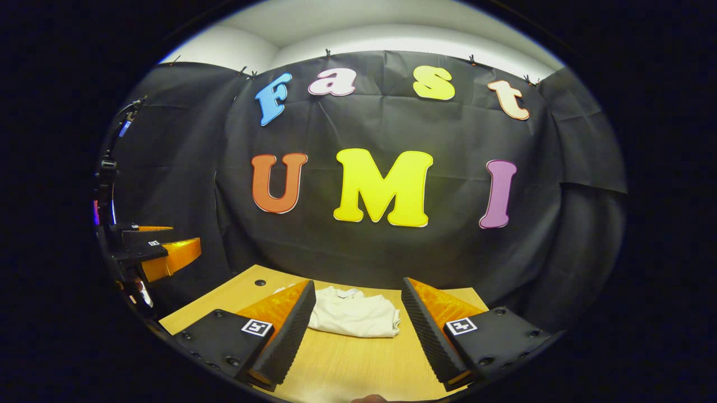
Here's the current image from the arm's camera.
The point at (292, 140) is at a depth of 73.5 cm.
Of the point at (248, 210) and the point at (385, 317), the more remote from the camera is the point at (248, 210).
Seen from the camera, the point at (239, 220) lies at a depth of 80.8 cm.
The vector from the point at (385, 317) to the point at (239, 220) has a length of 87.2 cm.
